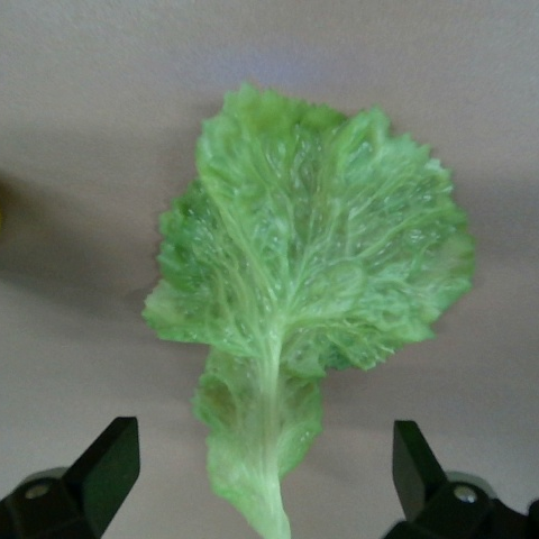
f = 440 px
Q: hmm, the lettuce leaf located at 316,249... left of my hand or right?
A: Right, I think.
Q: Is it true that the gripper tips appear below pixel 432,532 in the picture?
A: No.
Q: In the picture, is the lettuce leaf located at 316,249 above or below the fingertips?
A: The lettuce leaf located at 316,249 appears above the fingertips in the picture.
